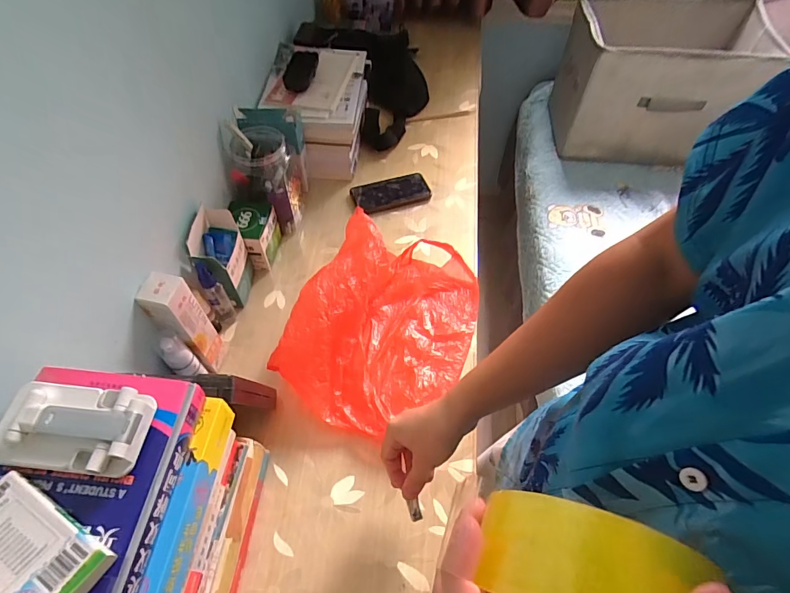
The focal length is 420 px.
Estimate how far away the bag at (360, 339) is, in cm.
64.3
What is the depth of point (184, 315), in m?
0.56
